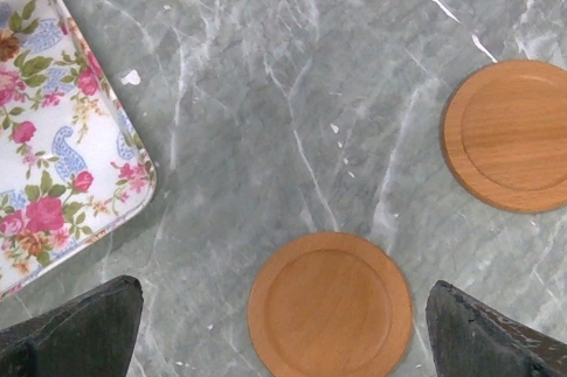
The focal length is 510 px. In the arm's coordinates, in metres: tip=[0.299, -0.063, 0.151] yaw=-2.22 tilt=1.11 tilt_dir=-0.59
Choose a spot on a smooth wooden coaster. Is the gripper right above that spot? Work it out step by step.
Smooth wooden coaster: pixel (329, 302)
Going straight down, the gripper lands at: (319, 312)
Gap right in the image ~ 0.006 m
Gap up in the image ~ 0.006 m
Image right, in the arm's axes = (cos(yaw), sin(yaw)) = (cos(-2.22), sin(-2.22)) = (-0.605, -0.797)
Image up, in the arm's axes = (-sin(yaw), cos(yaw)) = (0.797, -0.605)
Move = gap right * image right + gap up * image up = 0.006 * (-0.605, -0.797) + 0.006 * (0.797, -0.605) = (0.001, -0.008) m
New position = tip + move = (0.299, -0.063) + (0.001, -0.008) = (0.300, -0.071) m
Distance to move = sqrt(0.001**2 + (-0.008)**2) = 0.008 m
Lined up (within 0.02 m)? 0.008 < 0.02, so yes
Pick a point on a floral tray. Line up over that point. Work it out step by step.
Floral tray: pixel (32, 166)
Going straight down, the gripper lands at: (319, 312)
Gap right in the image ~ -0.180 m
Gap up in the image ~ 0.090 m
Image right, in the arm's axes = (cos(yaw), sin(yaw)) = (cos(-2.22), sin(-2.22)) = (-0.605, -0.797)
Image up, in the arm's axes = (-sin(yaw), cos(yaw)) = (0.797, -0.605)
Move = gap right * image right + gap up * image up = -0.180 * (-0.605, -0.797) + 0.090 * (0.797, -0.605) = (0.181, 0.089) m
New position = tip + move = (0.299, -0.063) + (0.181, 0.089) = (0.480, 0.026) m
Distance to move = sqrt(0.181**2 + 0.089**2) = 0.202 m
Lined up to begin with (within 0.02 m)? 0.202 >= 0.02, so no
